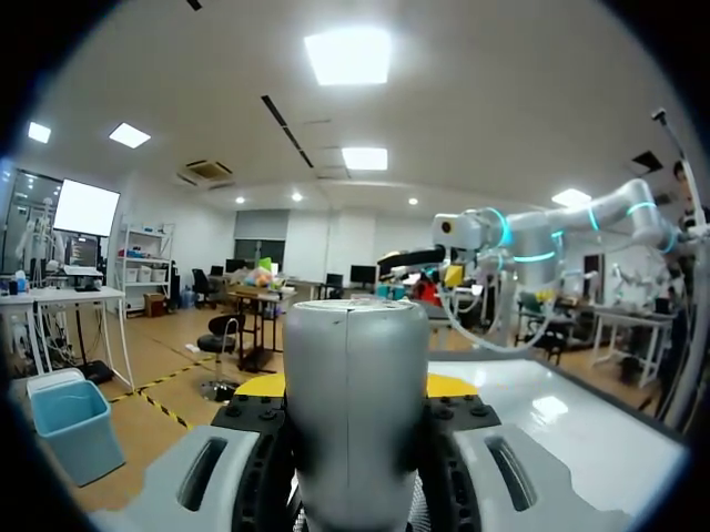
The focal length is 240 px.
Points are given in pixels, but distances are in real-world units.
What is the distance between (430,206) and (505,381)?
460.1 cm

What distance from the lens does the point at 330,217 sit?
4.979 m

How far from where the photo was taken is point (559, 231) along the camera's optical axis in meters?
0.369

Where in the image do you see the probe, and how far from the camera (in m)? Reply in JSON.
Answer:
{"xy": [355, 410], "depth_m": 0.064}

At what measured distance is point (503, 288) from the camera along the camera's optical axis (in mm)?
1950

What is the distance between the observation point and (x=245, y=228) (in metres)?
5.029

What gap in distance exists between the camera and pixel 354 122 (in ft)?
7.213

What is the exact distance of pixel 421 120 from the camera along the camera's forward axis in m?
2.045

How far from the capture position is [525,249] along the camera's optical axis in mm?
407

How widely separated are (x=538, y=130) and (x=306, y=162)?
3131 millimetres

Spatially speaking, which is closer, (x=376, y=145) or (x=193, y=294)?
(x=376, y=145)

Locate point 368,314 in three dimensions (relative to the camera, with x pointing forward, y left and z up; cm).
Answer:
(7.0, -0.3, -1.2)

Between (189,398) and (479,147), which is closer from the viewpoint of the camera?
(189,398)

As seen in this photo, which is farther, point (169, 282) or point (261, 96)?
point (169, 282)

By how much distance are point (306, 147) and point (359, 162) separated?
81.2cm

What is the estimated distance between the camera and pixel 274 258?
498.8 cm

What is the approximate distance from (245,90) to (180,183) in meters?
3.128

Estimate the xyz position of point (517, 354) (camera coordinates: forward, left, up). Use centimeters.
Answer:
(59.0, -49.5, -25.2)
